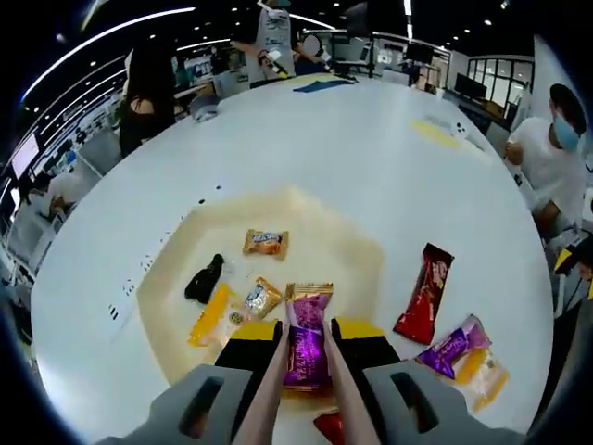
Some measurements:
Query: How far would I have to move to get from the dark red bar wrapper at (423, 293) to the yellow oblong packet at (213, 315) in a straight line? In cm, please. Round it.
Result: 18 centimeters
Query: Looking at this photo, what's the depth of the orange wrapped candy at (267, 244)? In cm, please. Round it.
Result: 18 centimeters
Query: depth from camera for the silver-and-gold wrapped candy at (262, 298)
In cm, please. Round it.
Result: 15 centimeters
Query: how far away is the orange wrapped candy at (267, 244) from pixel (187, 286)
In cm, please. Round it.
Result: 9 centimeters
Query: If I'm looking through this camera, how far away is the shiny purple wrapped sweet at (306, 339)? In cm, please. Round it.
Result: 10 centimeters
